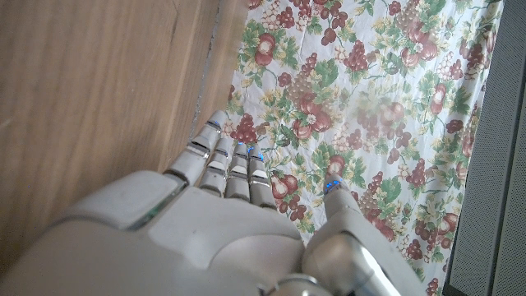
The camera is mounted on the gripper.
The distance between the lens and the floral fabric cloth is 60.2 cm.
